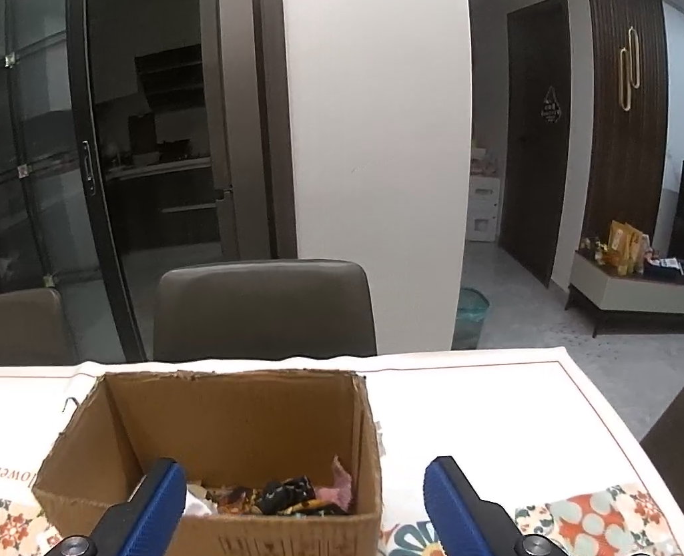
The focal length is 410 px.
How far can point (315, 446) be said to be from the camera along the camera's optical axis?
34.6 centimetres

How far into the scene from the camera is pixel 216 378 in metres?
0.320

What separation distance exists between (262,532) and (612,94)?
8.809 ft

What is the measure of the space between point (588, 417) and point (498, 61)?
3.525m

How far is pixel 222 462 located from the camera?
13.81 inches

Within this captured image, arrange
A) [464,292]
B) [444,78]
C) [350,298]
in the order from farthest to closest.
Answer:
[464,292]
[444,78]
[350,298]

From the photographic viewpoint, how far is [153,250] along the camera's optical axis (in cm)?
326.4

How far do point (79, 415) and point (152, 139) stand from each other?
142.40 inches

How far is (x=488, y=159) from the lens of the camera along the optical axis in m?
3.473

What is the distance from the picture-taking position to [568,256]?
2.419 m

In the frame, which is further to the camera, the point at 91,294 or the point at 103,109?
the point at 103,109

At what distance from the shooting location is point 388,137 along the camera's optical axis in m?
1.273

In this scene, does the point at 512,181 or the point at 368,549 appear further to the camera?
the point at 512,181

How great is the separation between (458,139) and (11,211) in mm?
1775

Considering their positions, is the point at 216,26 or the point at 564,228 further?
the point at 564,228

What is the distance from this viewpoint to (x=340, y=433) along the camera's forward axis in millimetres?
343

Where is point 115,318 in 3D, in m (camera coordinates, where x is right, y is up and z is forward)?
(-0.941, -0.138, 1.532)

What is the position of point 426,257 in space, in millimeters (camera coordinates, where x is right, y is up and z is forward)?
(296, 78, 1437)

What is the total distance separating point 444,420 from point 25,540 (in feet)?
1.688

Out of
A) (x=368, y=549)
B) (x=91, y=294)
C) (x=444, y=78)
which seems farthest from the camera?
(x=91, y=294)

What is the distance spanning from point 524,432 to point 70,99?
1686 millimetres

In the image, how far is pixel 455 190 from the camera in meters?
1.348

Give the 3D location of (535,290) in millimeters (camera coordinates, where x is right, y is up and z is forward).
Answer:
(1343, -41, 2644)
